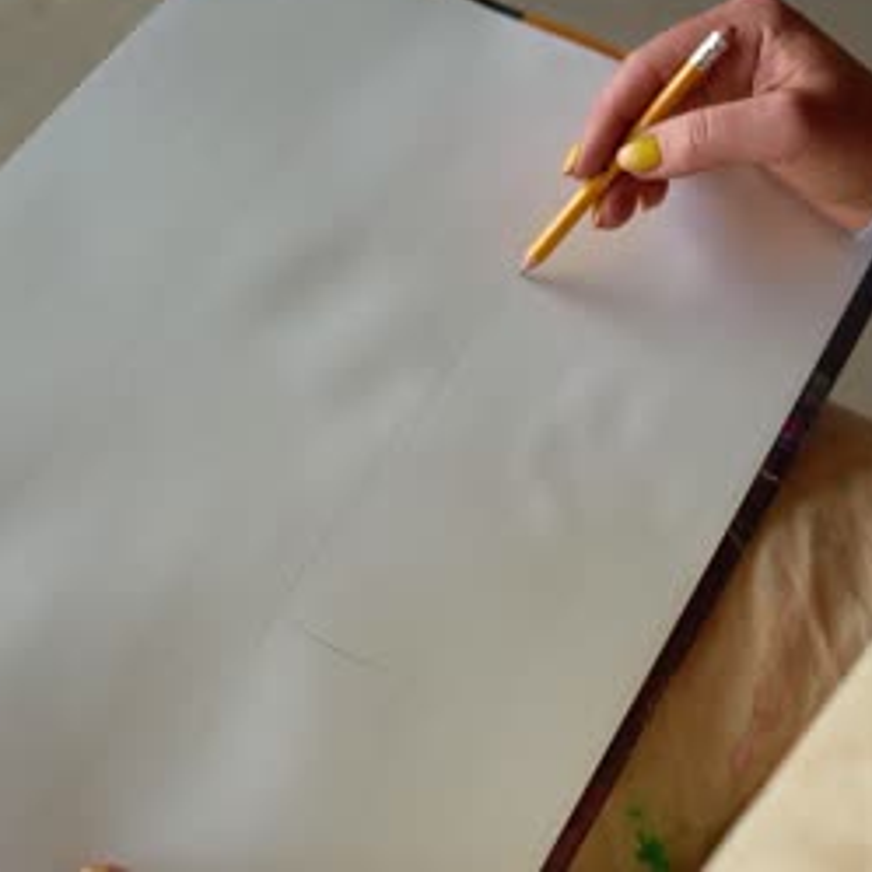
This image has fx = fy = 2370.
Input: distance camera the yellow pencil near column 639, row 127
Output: The yellow pencil near column 639, row 127 has a depth from the camera of 93.2 centimetres.
